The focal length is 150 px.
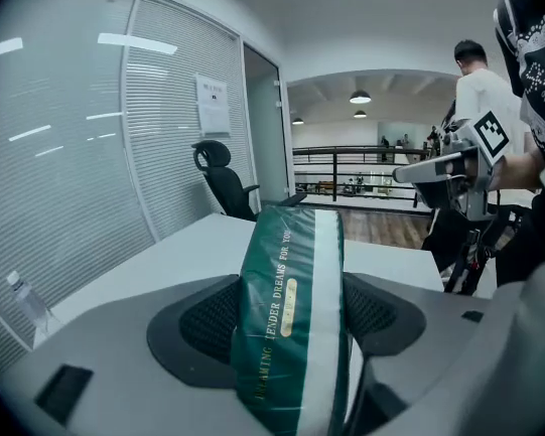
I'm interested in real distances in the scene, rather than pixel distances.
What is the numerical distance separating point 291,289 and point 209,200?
1.215m

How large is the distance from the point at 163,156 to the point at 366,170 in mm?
2778

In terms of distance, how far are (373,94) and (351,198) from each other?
304.3 cm

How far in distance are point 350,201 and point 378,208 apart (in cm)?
49.3

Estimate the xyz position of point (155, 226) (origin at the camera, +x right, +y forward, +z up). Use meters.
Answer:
(-0.720, 0.835, -0.062)

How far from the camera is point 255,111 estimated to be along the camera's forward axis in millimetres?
1754

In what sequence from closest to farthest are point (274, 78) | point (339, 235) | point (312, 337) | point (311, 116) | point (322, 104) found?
point (312, 337) → point (339, 235) → point (274, 78) → point (322, 104) → point (311, 116)

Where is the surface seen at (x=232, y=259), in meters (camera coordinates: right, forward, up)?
(-0.132, 0.489, -0.135)

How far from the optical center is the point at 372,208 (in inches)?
83.69

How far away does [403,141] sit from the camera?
2981mm

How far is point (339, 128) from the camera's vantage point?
377.7 cm

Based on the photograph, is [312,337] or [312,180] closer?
[312,337]

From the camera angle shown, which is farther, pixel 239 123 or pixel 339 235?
pixel 239 123

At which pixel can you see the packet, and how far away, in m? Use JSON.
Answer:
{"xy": [294, 316], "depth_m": 0.075}

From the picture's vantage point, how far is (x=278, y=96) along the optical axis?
1858 mm

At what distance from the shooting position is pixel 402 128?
9.276 feet

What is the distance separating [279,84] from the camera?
177.7 cm

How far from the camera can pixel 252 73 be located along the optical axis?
1447 millimetres
